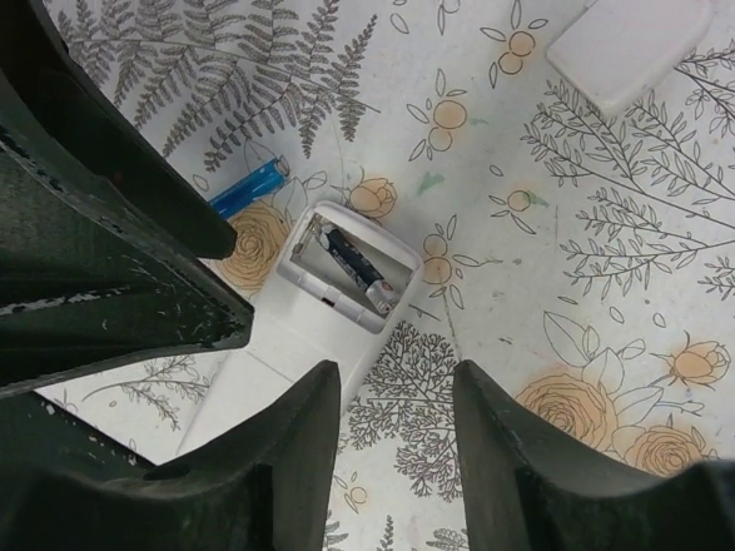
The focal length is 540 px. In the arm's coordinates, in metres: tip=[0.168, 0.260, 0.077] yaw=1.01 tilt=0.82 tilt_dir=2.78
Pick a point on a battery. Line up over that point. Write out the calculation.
Battery: at (372, 284)
Where the gripper would land: (435, 339)
Error right in the picture ≈ -0.020 m
Error up in the picture ≈ 0.023 m
Picture right, in the arm's axes = (cos(yaw), sin(yaw)) = (cos(1.01), sin(1.01)) = (0.532, 0.847)
Picture up, in the arm's axes = (-sin(yaw), cos(yaw)) = (-0.847, 0.532)
Move = error right * picture right + error up * picture up = -0.020 * (0.532, 0.847) + 0.023 * (-0.847, 0.532) = (-0.030, -0.005) m
Goal = tip + move = (0.168, 0.260) + (-0.030, -0.005) = (0.138, 0.255) m
Length of the move = sqrt((-0.030)^2 + (-0.005)^2) = 0.030 m
Already lined up (within 0.02 m)? 0.030 >= 0.02, so no
